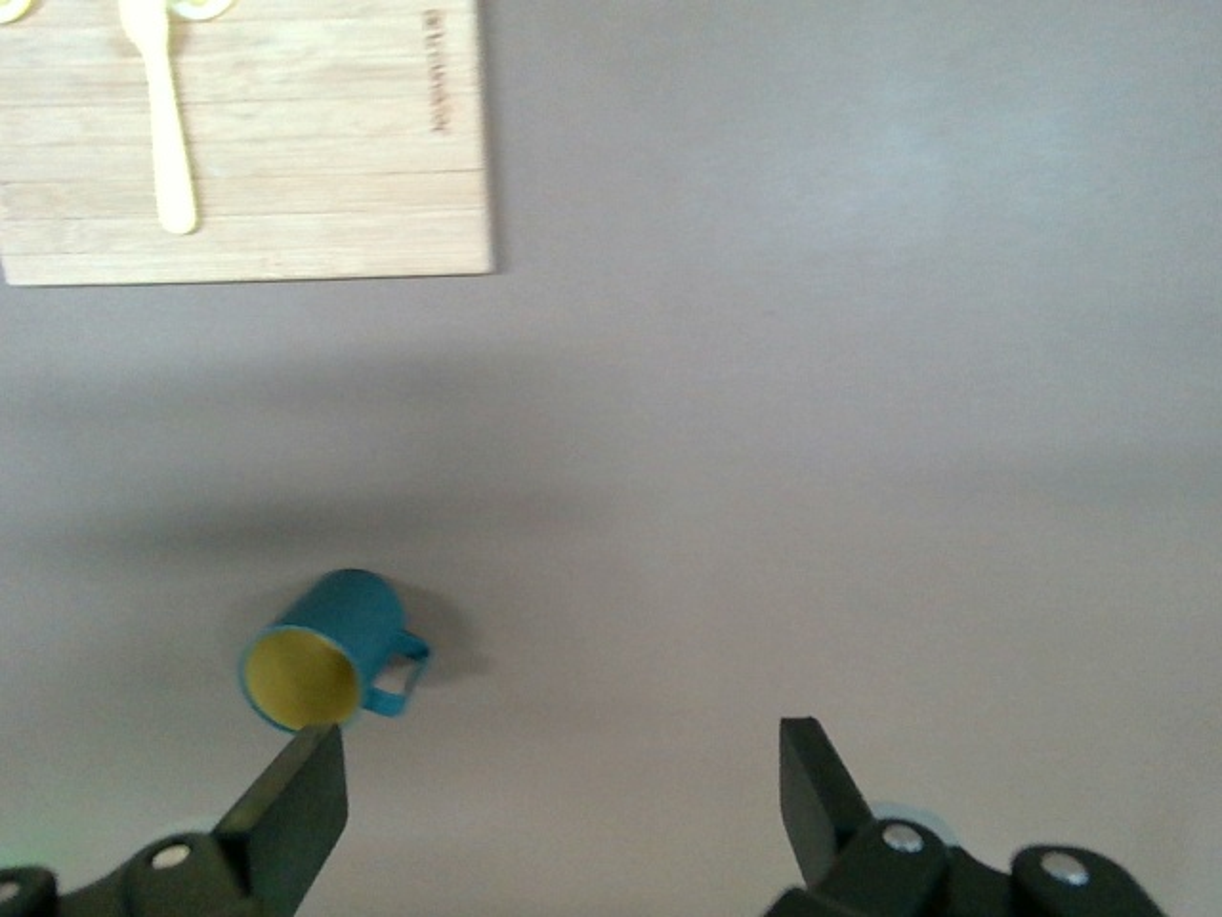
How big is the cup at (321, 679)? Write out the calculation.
True span ≈ 11.2 cm
Endpoints: (273, 722), (402, 609)
Apparent span = √((402 - 273)² + (722 - 609)²) = 171 px
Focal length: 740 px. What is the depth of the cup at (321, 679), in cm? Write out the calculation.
Distance from the camera = focal length × true span / apparent span = 740 × 11.2 / 171 = 48.5 cm
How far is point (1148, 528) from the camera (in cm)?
51.8
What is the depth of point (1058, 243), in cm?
46.8
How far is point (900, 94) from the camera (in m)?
0.449
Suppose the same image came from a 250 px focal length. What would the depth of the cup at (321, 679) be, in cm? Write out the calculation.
Distance from the camera = focal length × true span / apparent span = 250 × 11.2 / 171 = 16.4 cm
